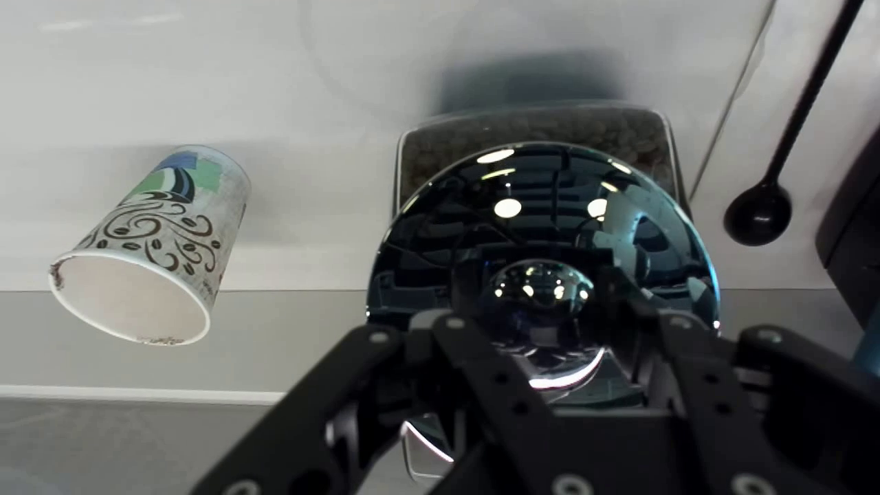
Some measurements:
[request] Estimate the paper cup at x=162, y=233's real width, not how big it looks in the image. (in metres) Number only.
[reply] 0.080
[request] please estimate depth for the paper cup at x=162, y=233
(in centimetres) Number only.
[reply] 28.6
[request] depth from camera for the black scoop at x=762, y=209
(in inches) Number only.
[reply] 13.3
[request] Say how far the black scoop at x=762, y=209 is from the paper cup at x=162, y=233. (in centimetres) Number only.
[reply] 37.7
